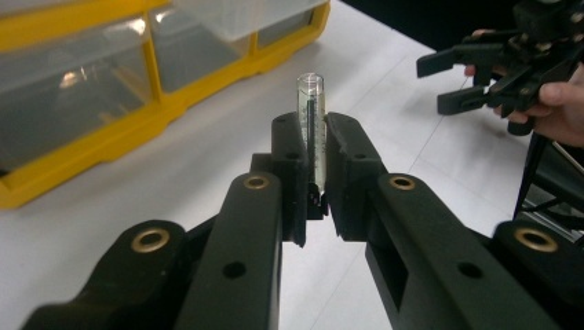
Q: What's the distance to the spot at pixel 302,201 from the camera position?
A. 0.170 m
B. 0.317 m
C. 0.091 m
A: C
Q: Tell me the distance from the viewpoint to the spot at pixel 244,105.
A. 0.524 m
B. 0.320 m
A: B
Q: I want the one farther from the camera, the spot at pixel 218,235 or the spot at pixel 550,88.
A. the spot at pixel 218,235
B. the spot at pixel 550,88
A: B
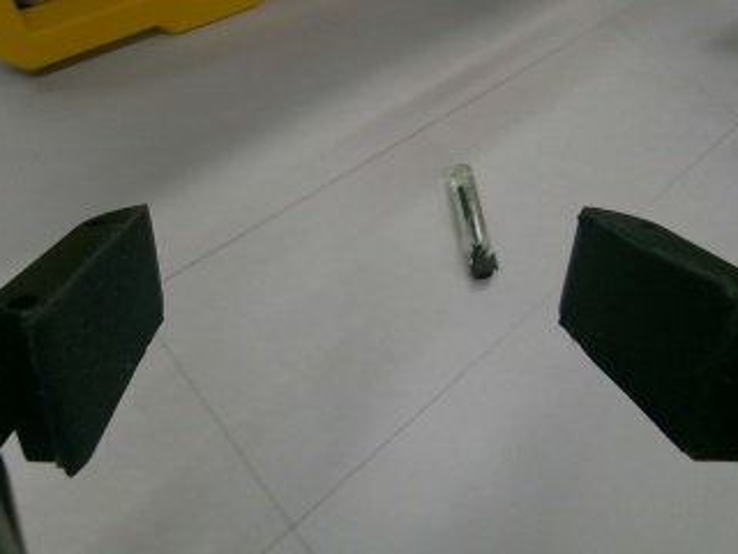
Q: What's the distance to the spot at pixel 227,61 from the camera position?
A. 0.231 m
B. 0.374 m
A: A
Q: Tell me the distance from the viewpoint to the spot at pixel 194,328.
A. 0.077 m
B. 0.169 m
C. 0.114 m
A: B
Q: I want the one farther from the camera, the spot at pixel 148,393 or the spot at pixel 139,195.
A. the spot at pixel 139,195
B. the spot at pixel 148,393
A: A
